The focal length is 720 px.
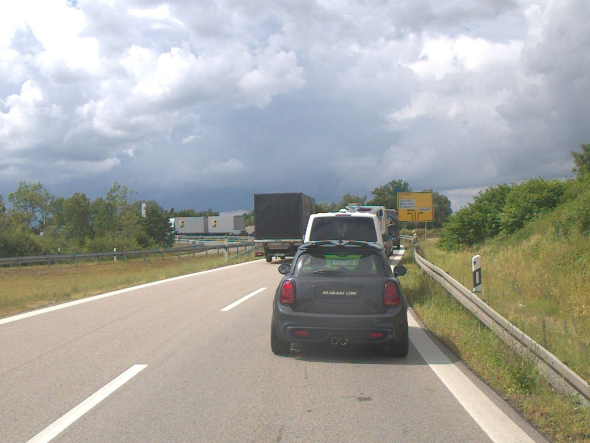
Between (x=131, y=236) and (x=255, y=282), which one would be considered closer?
(x=255, y=282)

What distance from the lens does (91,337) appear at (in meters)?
10.6

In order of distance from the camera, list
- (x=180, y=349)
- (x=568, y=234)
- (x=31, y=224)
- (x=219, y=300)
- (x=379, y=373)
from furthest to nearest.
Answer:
(x=31, y=224), (x=568, y=234), (x=219, y=300), (x=180, y=349), (x=379, y=373)

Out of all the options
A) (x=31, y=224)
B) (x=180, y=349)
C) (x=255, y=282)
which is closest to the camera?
(x=180, y=349)

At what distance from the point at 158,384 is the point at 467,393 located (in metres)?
3.07

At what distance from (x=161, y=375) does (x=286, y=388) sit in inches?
56.7

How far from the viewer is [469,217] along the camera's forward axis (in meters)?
59.2

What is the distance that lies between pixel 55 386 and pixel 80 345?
2.87 meters

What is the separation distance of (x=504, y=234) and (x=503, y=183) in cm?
949

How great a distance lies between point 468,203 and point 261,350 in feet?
177

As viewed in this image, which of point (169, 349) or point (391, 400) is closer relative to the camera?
point (391, 400)

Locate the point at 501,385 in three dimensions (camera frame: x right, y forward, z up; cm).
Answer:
(209, 739, -158)

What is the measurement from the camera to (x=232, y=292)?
1857 cm

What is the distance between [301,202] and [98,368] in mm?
26183

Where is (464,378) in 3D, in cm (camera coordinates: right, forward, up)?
(182, 779, -161)

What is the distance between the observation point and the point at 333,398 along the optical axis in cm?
669

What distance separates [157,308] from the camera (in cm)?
1484

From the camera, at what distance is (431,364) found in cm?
856

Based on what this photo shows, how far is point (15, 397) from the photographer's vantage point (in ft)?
21.9

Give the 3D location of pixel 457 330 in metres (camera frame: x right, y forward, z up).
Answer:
(2.46, 11.03, -1.57)

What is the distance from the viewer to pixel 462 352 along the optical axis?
928 cm

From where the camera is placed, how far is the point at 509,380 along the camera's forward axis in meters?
7.56

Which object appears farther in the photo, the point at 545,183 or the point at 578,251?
the point at 545,183
